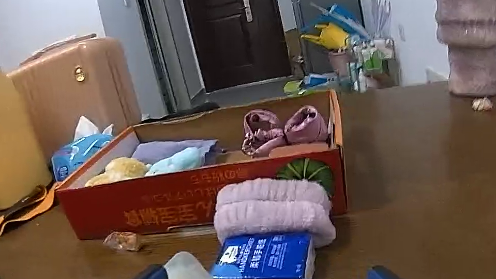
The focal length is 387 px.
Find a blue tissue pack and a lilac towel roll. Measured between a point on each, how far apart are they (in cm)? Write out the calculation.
Blue tissue pack: pixel (265, 264), depth ≈ 28.0 cm
Lilac towel roll: pixel (273, 214), depth ≈ 31.3 cm
Difference in the image plane ≈ 3.5 cm
Depth difference = 31.3 − 28.0 = 3.3 cm
Straight-line distance = √(difference in the image plane² + depth difference²) = √(3.5² + 3.3²) = 4.8 cm
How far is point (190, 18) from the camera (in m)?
4.466
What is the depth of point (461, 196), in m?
0.346
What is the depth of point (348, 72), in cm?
250.2
